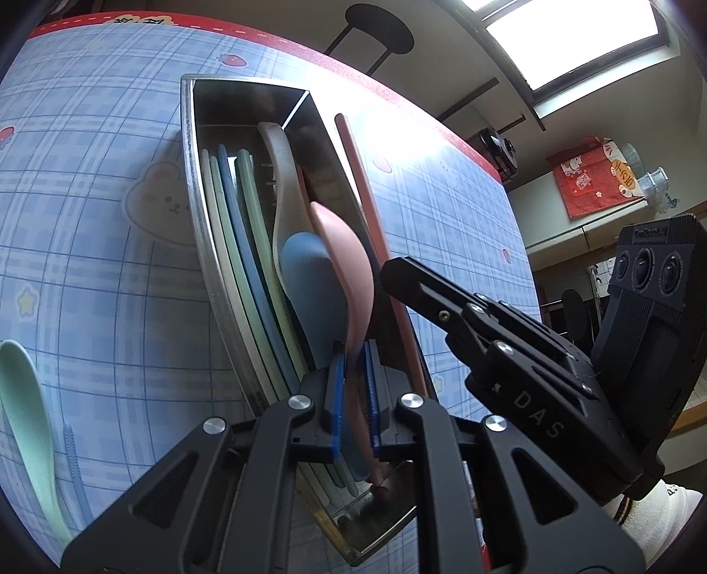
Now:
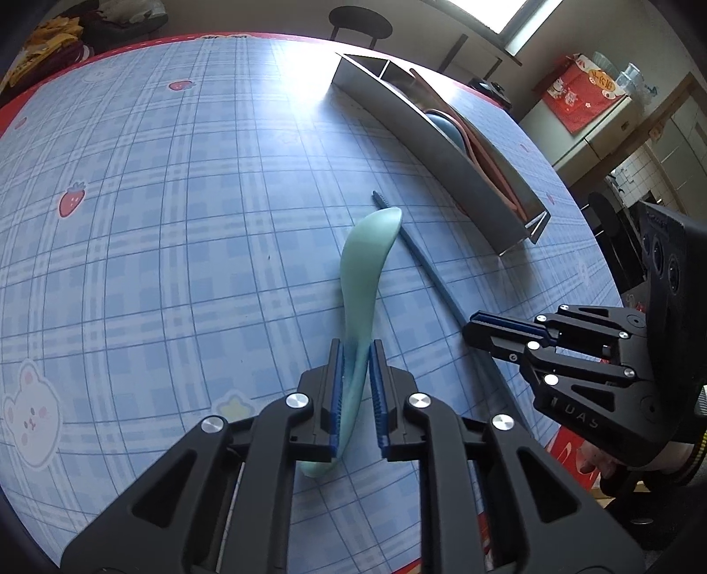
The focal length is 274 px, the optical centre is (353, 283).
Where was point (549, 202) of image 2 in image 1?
hidden
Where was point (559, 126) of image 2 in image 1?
[560, 205]
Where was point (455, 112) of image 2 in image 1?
[368, 242]
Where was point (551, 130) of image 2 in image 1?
[549, 206]
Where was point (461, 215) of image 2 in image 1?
hidden
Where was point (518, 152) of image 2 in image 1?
[492, 269]
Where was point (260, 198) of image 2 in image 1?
out of view
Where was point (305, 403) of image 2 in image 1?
on the gripper
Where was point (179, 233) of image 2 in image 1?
out of view
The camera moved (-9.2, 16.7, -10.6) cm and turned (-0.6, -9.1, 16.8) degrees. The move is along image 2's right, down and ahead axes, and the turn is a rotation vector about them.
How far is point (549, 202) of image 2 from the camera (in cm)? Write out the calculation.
In image 1: hidden, so can't triangulate
Depth by eye ≈ 36.2 cm
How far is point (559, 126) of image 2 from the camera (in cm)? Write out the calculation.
In image 1: (560, 205)
Lens distortion: too large to triangulate
Depth by eye ≈ 117.6 cm
